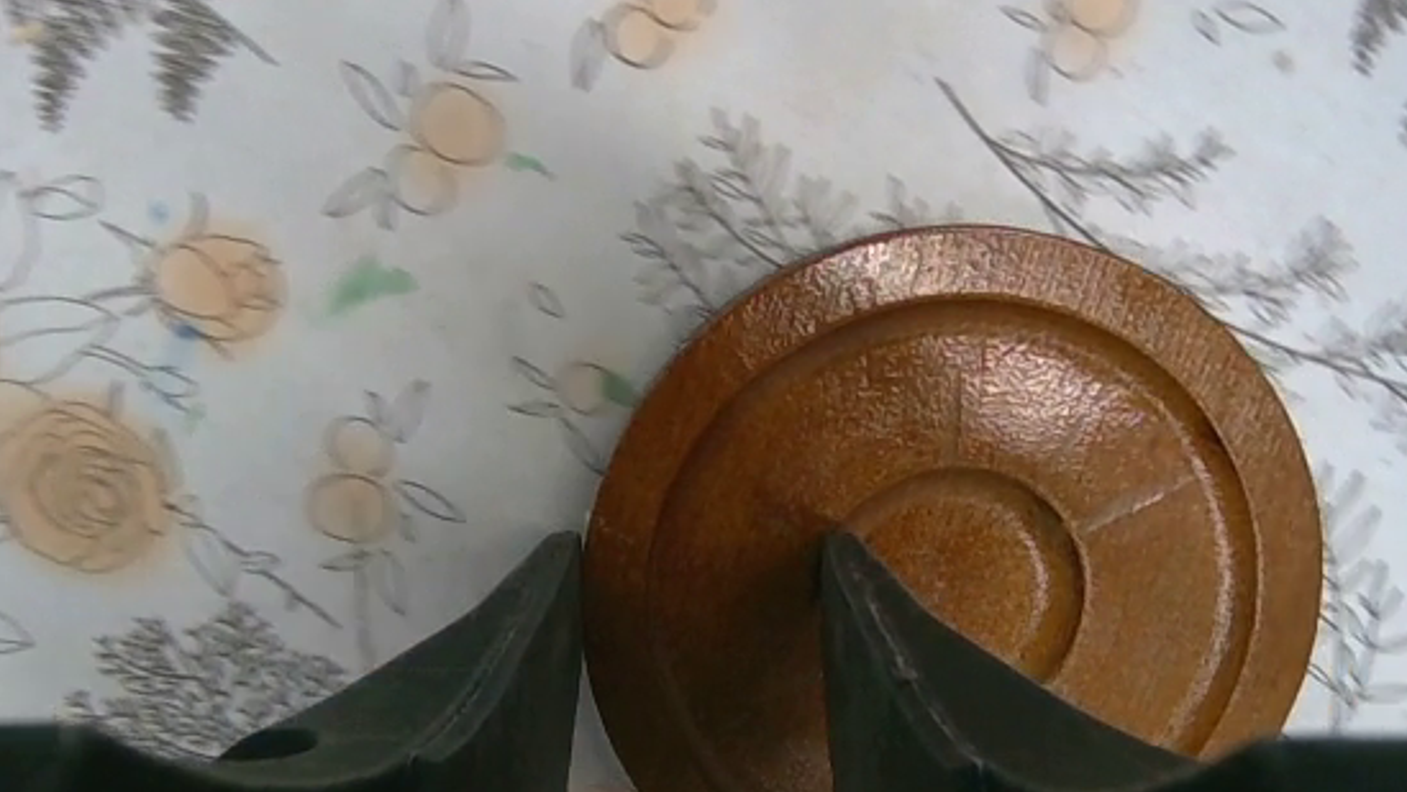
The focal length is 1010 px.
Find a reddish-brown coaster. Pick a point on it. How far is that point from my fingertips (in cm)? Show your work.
Where the fingertips would meet: at (704, 559), depth ≈ 14.9 cm
Reddish-brown coaster: at (1067, 457), depth ≈ 14.6 cm
Forward = object depth - fingertip depth = 14.6 - 14.9 = -0.3 cm
Right of the fingertips ≈ 5.3 cm
Down from the fingertips ≈ -1.5 cm
Total distance = √(forward² + right² + down²) = √((-0.3)² + 5.3² + (-1.5)²) = 5.5 cm
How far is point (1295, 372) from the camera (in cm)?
15.3
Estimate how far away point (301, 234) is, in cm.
14.9
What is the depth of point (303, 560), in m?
0.158
